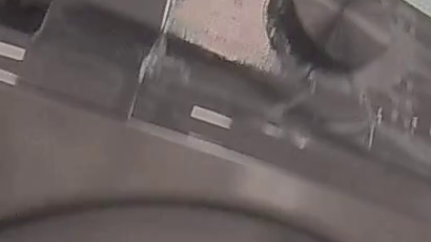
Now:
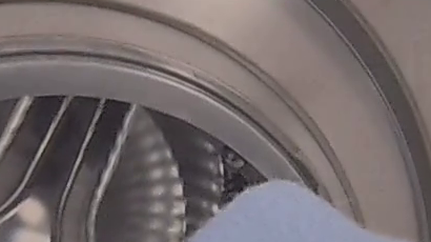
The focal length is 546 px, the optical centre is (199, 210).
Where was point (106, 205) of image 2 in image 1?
out of view
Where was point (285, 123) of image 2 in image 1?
out of view
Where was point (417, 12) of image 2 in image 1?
out of view
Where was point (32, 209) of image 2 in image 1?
out of view
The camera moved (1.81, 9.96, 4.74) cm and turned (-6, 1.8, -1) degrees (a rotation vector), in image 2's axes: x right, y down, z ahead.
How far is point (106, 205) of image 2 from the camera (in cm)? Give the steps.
In image 1: out of view, so can't triangulate
Depth ≈ 52.5 cm
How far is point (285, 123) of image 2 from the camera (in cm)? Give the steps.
In image 1: out of view, so can't triangulate
Depth ≈ 25.2 cm
